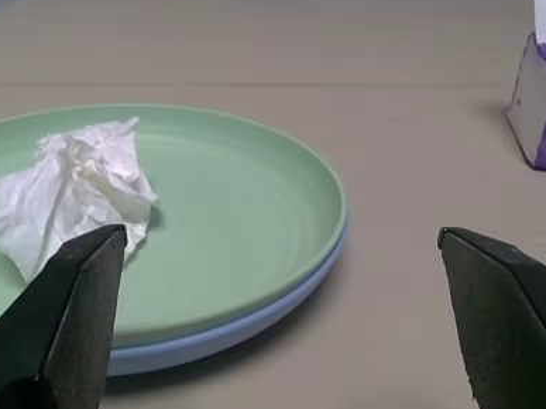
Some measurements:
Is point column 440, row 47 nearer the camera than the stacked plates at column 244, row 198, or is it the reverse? Should be the stacked plates at column 244, row 198.
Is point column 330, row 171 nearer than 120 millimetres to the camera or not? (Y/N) N
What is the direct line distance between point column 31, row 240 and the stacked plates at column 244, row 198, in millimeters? About 100 millimetres, straight-line.
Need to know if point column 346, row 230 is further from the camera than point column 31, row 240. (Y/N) Y
